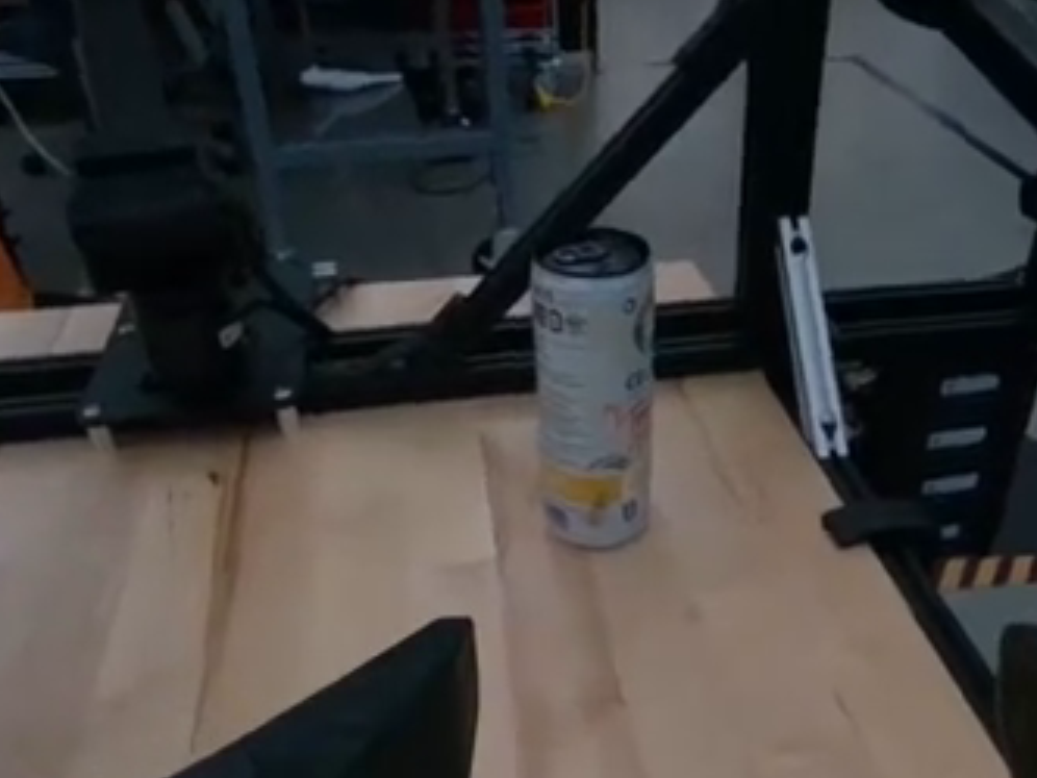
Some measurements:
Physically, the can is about 0.16 m in length.
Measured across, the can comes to 0.05 m.
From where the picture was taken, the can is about 0.45 m away.
